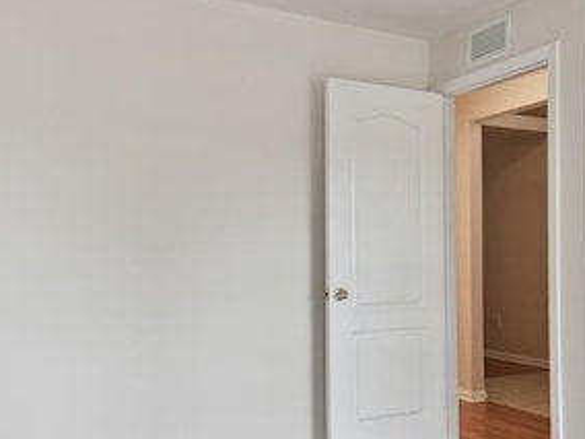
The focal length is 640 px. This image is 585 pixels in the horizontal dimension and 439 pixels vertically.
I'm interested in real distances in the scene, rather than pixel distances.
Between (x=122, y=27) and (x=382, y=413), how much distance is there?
7.85ft

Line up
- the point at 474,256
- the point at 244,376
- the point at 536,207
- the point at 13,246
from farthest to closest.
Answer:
the point at 536,207, the point at 474,256, the point at 244,376, the point at 13,246

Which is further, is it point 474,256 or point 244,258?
point 474,256

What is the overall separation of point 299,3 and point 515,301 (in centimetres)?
496

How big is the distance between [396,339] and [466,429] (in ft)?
3.94

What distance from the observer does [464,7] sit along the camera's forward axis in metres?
3.44

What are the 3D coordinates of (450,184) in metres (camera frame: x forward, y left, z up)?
(3.85, -0.95, 0.20)

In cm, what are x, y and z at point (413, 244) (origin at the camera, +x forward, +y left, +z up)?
(367, -69, -15)

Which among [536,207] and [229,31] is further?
[536,207]

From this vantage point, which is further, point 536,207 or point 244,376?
point 536,207

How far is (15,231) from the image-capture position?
2794 mm

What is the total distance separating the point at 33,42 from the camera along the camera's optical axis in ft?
9.50

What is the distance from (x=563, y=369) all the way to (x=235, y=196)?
5.90 ft

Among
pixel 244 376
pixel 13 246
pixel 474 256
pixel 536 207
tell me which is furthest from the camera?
pixel 536 207

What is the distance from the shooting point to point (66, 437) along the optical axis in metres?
2.84

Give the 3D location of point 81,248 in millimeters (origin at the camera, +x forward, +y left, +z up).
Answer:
(2924, 952, -136)

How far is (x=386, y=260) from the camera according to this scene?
3575 mm

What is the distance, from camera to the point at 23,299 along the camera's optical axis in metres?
2.79

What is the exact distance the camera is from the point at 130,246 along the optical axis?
303 cm

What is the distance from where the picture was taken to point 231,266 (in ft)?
10.8

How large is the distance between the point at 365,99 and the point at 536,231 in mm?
4227

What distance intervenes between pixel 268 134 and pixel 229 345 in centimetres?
112

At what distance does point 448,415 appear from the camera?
3.74 meters
